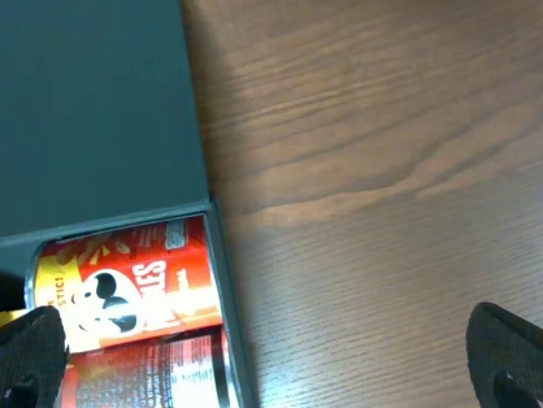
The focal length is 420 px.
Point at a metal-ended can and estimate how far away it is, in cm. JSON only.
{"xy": [125, 280], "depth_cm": 22.4}
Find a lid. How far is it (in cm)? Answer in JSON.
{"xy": [24, 125], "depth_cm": 23.0}
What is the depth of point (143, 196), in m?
0.213
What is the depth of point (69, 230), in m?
0.208
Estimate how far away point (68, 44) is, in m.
0.249
